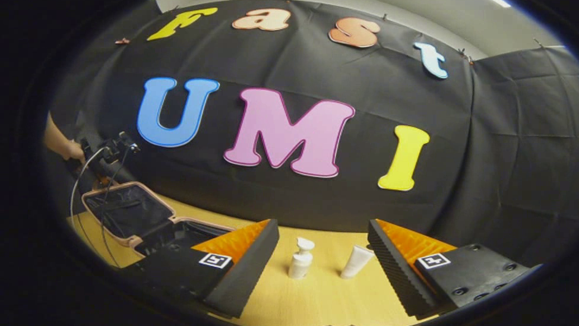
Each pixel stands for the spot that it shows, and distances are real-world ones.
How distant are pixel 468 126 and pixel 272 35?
1.007 metres

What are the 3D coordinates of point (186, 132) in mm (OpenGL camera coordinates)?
(-373, 119, -538)

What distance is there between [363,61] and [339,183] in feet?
1.662

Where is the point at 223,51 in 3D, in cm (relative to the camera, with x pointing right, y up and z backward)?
(-26.5, 44.0, -47.6)

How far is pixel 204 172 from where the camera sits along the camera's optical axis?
594 mm

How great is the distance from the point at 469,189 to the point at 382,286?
0.682 m

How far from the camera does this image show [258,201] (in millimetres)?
631

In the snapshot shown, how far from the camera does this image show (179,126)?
0.530 m

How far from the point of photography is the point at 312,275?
41.1 centimetres

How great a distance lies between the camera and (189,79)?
48.9 centimetres

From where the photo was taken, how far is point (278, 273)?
0.410m

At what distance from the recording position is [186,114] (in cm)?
52.0

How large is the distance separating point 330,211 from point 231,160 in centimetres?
40.8

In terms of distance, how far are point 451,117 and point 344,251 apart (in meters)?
0.792

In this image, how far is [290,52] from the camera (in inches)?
19.23

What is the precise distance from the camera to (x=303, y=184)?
60.2 cm

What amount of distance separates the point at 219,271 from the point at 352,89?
611 millimetres

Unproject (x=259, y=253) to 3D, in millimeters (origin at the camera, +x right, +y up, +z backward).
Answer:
(-22, -66, -101)
